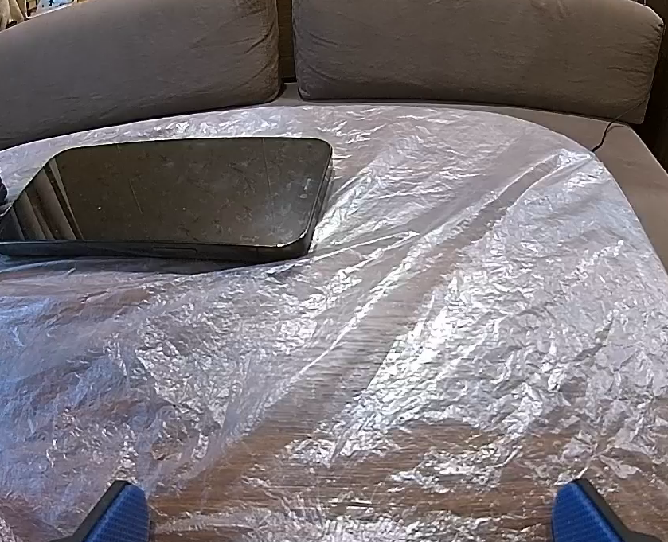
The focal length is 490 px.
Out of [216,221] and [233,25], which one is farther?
[233,25]

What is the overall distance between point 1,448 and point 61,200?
0.343ft

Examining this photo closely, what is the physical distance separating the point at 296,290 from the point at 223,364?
0.031m

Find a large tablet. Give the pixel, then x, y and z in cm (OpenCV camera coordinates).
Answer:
(181, 206), at (-5.3, -2.4, 16.4)

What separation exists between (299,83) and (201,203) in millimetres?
1046

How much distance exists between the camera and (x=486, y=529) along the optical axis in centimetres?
9.1

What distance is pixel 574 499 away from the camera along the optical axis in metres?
0.082

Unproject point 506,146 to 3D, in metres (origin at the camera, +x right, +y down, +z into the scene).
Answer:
(0.073, -0.056, 0.199)

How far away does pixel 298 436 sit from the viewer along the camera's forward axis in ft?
0.359

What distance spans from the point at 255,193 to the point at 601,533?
0.468 feet

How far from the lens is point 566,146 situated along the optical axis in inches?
7.91

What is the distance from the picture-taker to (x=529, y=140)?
0.203 metres

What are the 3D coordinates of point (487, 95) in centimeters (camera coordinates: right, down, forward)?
(35.5, -42.9, 107.9)

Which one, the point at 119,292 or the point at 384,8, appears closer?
the point at 119,292

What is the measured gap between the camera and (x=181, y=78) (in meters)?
1.054

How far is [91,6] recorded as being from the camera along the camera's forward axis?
945 millimetres

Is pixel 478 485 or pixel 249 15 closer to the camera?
pixel 478 485

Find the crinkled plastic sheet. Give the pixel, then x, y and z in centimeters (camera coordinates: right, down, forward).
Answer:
(419,327), at (2.3, 1.5, 13.1)

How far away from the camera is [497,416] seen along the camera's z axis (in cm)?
11.1
